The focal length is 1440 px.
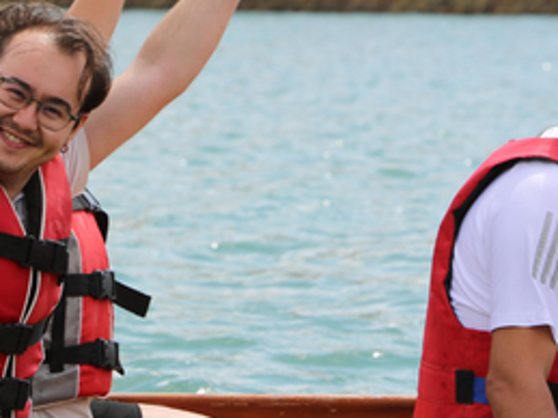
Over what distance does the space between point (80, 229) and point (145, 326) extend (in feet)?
12.9

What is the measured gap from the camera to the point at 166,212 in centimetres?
991

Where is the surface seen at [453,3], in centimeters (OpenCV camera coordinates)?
(322, -381, 2687)

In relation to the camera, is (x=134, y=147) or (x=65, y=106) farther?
(x=134, y=147)

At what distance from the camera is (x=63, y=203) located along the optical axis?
2569 millimetres

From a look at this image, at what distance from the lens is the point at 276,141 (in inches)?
532

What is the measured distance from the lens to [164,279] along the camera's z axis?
8.01m

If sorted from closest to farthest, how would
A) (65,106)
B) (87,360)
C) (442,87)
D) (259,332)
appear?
(65,106) → (87,360) → (259,332) → (442,87)

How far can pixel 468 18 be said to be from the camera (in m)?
26.4

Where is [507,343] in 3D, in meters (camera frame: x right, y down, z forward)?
(0.36, 0.21, 2.33)

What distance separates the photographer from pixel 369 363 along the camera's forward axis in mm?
6478

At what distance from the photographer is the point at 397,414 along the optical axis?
3.58 m

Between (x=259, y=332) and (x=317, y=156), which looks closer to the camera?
(x=259, y=332)

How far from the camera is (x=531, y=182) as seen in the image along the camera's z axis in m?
2.41

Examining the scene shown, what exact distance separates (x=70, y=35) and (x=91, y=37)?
0.17ft

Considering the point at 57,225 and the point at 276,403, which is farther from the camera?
the point at 276,403

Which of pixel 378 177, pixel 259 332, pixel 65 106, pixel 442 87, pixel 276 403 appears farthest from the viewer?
pixel 442 87

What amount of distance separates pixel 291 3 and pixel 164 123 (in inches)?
491

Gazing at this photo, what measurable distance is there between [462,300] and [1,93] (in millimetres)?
848

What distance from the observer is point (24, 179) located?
8.06 feet

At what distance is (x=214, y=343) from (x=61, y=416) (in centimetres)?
375

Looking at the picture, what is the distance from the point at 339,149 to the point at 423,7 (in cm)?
1443

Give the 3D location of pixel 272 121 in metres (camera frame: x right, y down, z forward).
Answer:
(-0.07, -0.90, 14.81)
